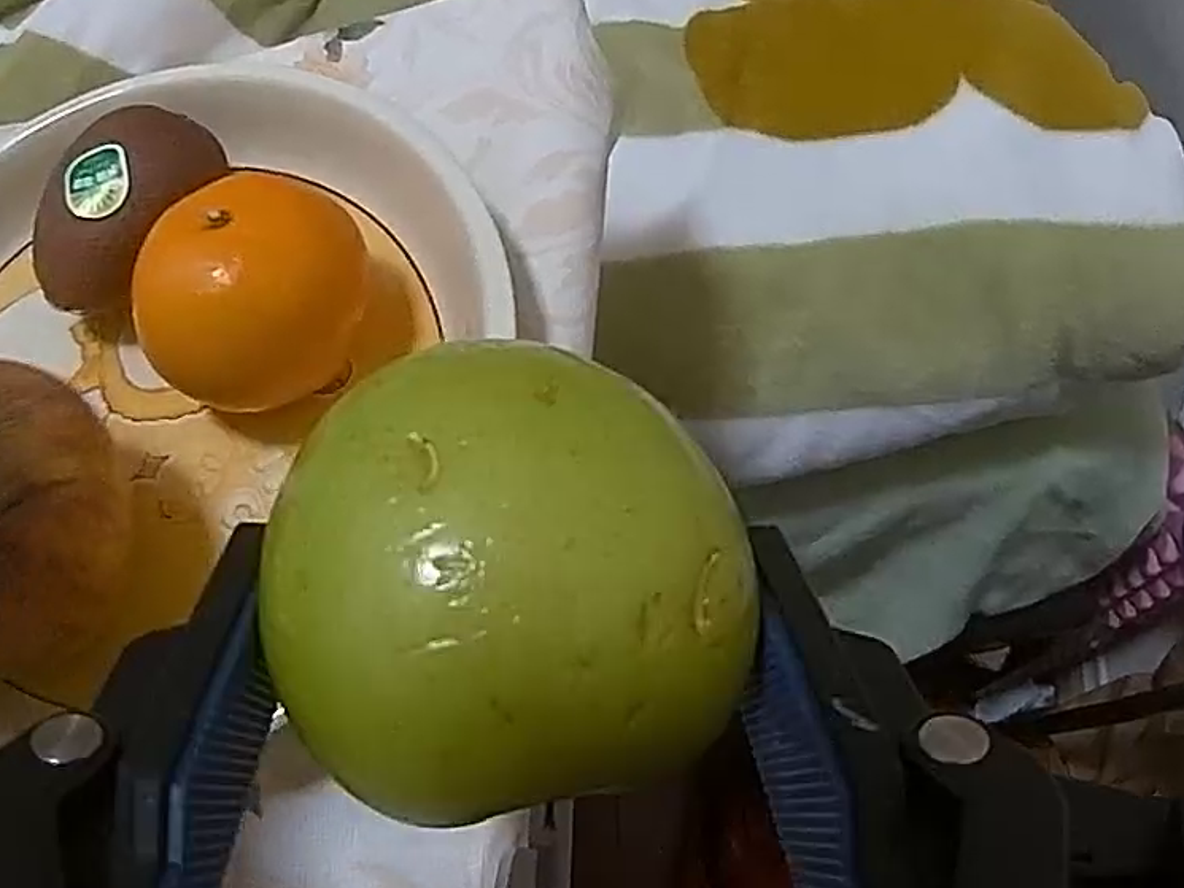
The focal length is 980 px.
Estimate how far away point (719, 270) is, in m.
0.407
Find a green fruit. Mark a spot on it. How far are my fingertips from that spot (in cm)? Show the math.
Where the fingertips would meet: pixel (511, 575), depth: about 12.9 cm
Green fruit: pixel (503, 556), depth: about 8.7 cm
Ahead = object depth - fingertip depth = 8.7 - 12.9 = -4.2 cm
Right of the fingertips: about -0.1 cm
Down from the fingertips: about -1.4 cm
Total distance = sqrt(ahead^2 + right^2 + down^2) = sqrt((-4.2)^2 + (-0.1)^2 + (-1.4)^2) = 4.4 cm
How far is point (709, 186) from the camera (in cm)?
41.9
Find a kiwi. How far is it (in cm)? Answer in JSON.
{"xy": [132, 162], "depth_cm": 24.0}
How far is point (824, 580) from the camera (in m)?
0.501
